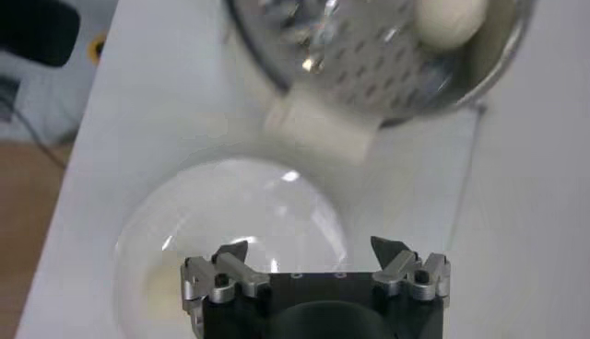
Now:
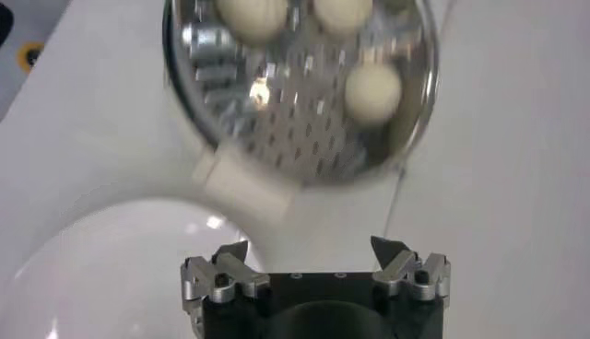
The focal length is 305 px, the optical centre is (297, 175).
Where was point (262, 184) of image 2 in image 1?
[341, 120]
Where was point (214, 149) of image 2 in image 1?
[284, 94]
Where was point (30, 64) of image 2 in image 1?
[99, 54]
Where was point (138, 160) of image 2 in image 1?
[208, 123]
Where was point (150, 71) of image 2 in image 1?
[207, 31]
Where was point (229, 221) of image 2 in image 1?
[302, 178]
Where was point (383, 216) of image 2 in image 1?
[463, 160]
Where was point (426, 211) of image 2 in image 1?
[516, 148]
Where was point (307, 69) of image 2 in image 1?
out of view
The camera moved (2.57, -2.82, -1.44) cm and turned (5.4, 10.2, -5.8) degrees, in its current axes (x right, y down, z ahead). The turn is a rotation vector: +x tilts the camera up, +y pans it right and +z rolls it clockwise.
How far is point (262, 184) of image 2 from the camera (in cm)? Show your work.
In image 1: (341, 120)
Lens distortion: small
Corrected for the turn = (341, 120) rotated by (-5.4, -10.2, 5.8) degrees = (290, 152)
Disparity in y = 152 - 184 = -32 px
Pixels from centre = 152 - 175 = -23 px
Depth = (focal length · move down - pixels from centre · move ahead) / disparity = (305 · (-2.82) - (-23) · (-1.44)) / (-32) = (-860.1 - 33.12) / (-32) = -893.22 / (-32) = 27.9 cm
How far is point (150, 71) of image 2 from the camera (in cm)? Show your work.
In image 1: (207, 31)
Lens distortion: small
Corrected for the turn = (207, 31) rotated by (-5.4, -10.2, 5.8) degrees = (164, 45)
Disparity in y = 45 - 71 = -26 px
Pixels from centre = 45 - 175 = -130 px
Depth = (focal length · move down - pixels from centre · move ahead) / disparity = (305 · (-2.82) - (-130) · (-1.44)) / (-26) = (-860.1 - 187.2) / (-26) = -1047.3 / (-26) = 40.3 cm
